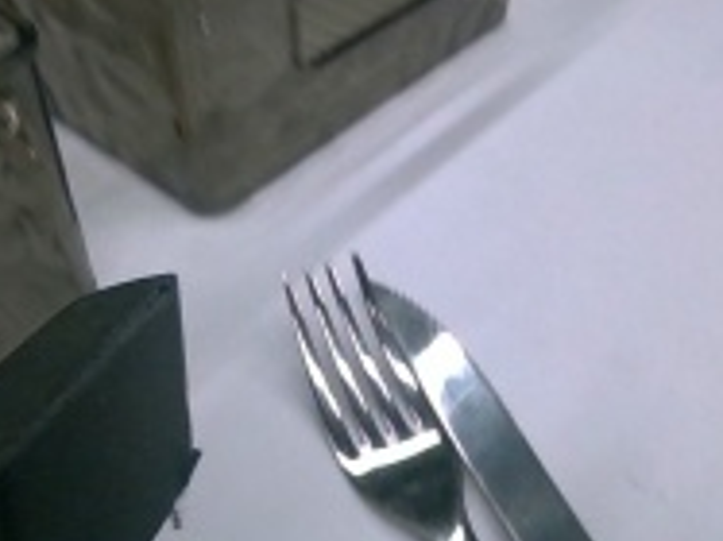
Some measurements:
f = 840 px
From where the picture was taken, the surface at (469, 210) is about 24.0 centimetres away.
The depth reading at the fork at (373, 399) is 19.3 centimetres.
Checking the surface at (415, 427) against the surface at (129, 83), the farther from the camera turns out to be the surface at (129, 83).
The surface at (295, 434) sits 18.9 centimetres from the camera.
